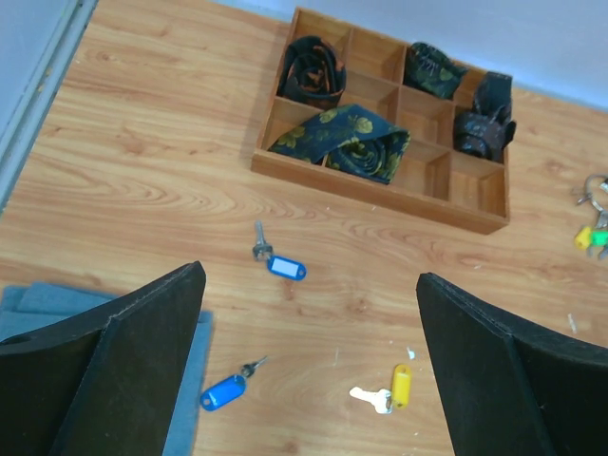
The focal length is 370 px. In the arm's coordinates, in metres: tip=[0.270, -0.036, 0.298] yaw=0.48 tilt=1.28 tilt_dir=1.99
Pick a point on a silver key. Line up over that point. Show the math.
Silver key: pixel (262, 249)
Going straight down, the gripper lands at: (253, 346)
Gap right in the picture: about 0.001 m
Gap up in the picture: about 0.113 m
Picture right, in the arm's axes = (cos(yaw), sin(yaw)) = (cos(0.48), sin(0.48)) = (0.887, 0.462)
Picture up, in the arm's axes = (-sin(yaw), cos(yaw)) = (-0.462, 0.887)
Move = gap right * picture right + gap up * picture up = 0.001 * (0.887, 0.462) + 0.113 * (-0.462, 0.887) = (-0.051, 0.101) m
Target = tip + move = (0.270, -0.036) + (-0.051, 0.101) = (0.219, 0.065) m
Length of the move = sqrt((-0.051)^2 + 0.101^2) = 0.113 m
Already lined up (within 0.02 m)? 0.113 >= 0.02, so no
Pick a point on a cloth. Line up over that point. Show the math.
Cloth: pixel (36, 306)
Going straight down, the gripper lands at: (253, 346)
Gap right in the picture: about -0.215 m
Gap up in the picture: about 0.024 m
Picture right, in the arm's axes = (cos(yaw), sin(yaw)) = (cos(0.48), sin(0.48)) = (0.887, 0.462)
Picture up, in the arm's axes = (-sin(yaw), cos(yaw)) = (-0.462, 0.887)
Move = gap right * picture right + gap up * picture up = -0.215 * (0.887, 0.462) + 0.024 * (-0.462, 0.887) = (-0.202, -0.078) m
Target = tip + move = (0.270, -0.036) + (-0.202, -0.078) = (0.068, -0.114) m
Length of the move = sqrt((-0.202)^2 + (-0.078)^2) = 0.217 m
Already lined up (within 0.02 m)? 0.217 >= 0.02, so no
